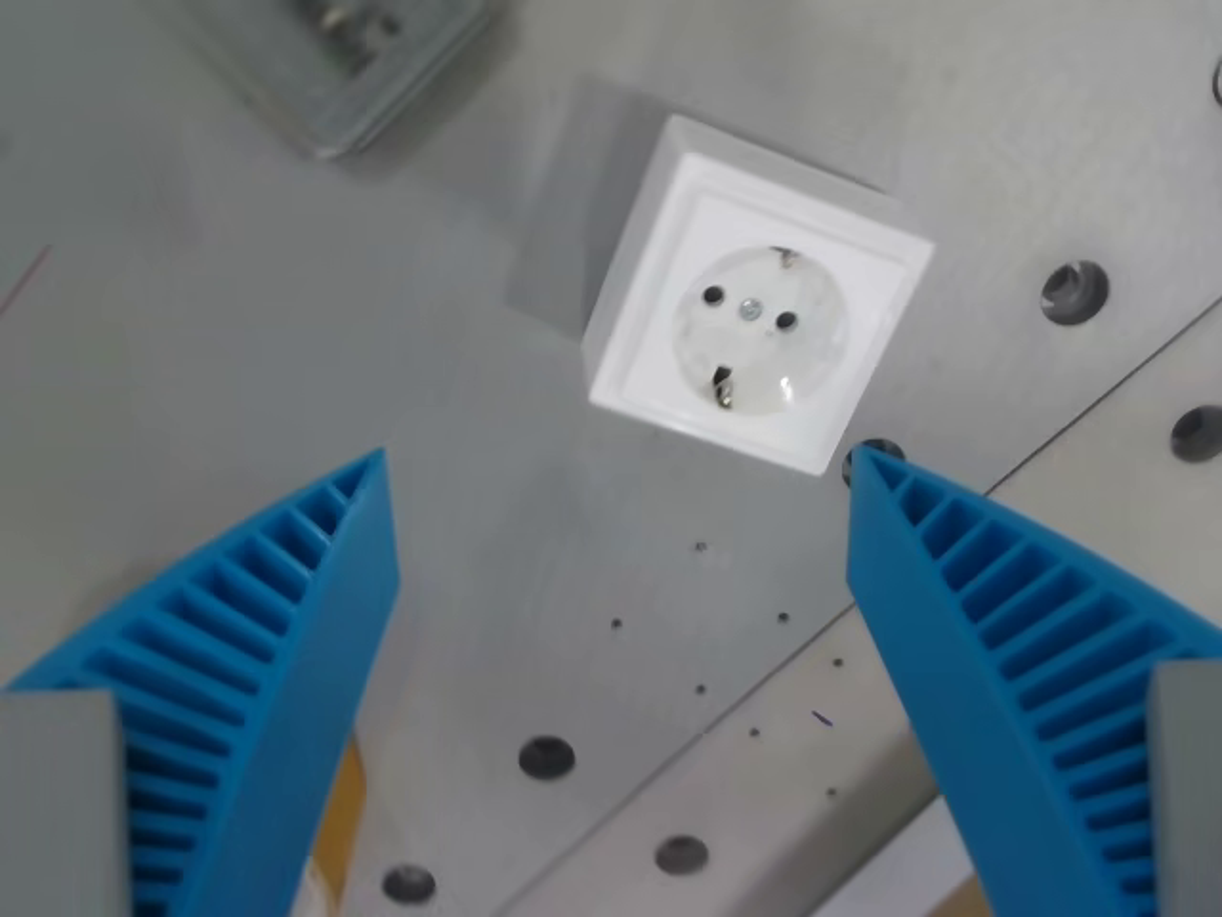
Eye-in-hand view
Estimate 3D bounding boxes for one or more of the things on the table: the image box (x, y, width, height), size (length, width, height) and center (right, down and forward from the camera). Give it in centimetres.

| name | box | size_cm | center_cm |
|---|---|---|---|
| white power socket | [582, 117, 352, 357] | [6.3, 6.2, 5.1] | [3.2, -4.2, 28.3] |

